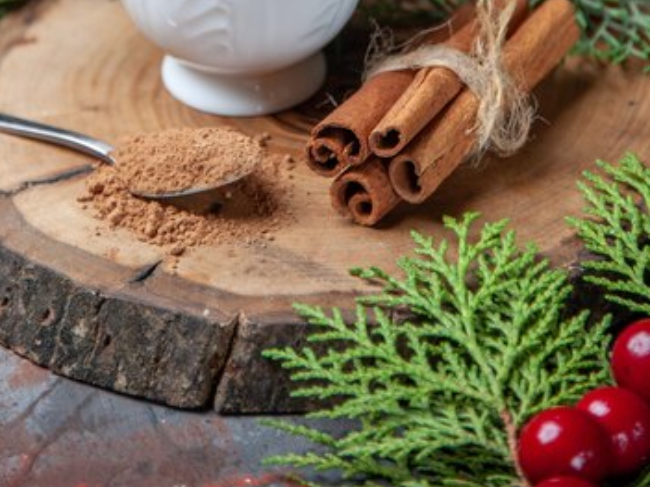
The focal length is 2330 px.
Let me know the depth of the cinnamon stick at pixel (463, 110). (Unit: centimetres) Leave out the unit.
63.2
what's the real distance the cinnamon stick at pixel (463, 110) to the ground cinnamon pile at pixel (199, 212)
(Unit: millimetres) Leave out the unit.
77
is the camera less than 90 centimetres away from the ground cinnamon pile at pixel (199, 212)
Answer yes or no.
Yes.
